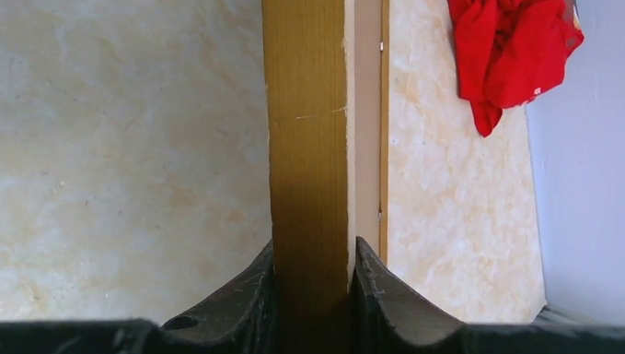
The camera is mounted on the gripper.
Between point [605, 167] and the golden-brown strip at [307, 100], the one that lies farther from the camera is point [605, 167].
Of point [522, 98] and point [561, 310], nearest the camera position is point [522, 98].
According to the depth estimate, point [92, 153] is 11 inches from the camera.
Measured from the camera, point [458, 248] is 22 inches away.
